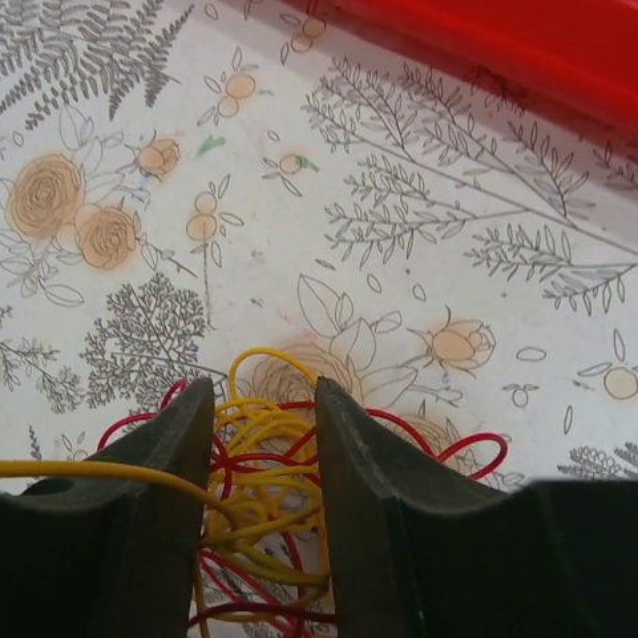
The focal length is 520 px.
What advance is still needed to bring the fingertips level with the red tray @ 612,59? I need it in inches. 2.3
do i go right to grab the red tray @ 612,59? Yes
